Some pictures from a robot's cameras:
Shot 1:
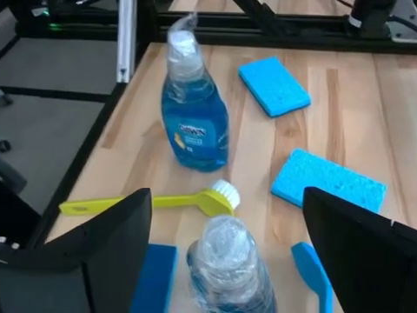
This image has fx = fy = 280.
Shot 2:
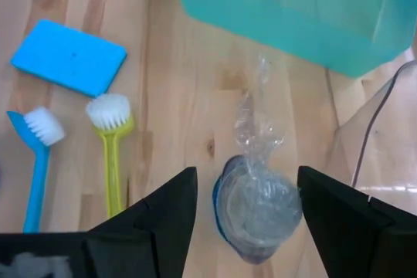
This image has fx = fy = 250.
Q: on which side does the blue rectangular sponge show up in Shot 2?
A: left
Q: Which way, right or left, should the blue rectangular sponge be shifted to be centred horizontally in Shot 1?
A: left
